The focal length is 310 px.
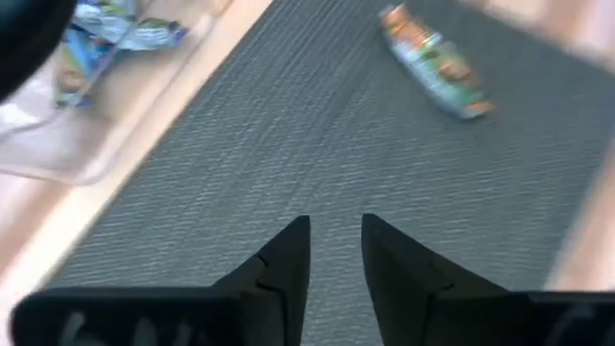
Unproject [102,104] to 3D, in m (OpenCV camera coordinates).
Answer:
(-0.208, -0.072, 0.309)

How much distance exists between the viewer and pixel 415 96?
0.299 metres

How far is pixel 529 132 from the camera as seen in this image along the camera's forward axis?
0.937ft

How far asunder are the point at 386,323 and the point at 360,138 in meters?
0.221

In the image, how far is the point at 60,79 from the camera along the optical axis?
29.0cm

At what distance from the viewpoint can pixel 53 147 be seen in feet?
0.985

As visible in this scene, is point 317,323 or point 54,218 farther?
point 54,218

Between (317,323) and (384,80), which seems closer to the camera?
(317,323)

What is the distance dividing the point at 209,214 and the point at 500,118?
283 millimetres

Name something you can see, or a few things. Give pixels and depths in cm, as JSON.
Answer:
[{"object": "bar", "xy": [437, 62], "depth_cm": 29.0}]

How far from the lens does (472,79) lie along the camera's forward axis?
0.984ft

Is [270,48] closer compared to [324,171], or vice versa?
[324,171]

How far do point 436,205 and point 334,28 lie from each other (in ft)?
0.671

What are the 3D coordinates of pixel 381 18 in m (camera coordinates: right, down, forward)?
(0.075, -0.164, 0.323)

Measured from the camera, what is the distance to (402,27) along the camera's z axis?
30.0cm

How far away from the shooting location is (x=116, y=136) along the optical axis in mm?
300

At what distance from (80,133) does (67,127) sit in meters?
0.015

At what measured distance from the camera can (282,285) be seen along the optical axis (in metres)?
0.061
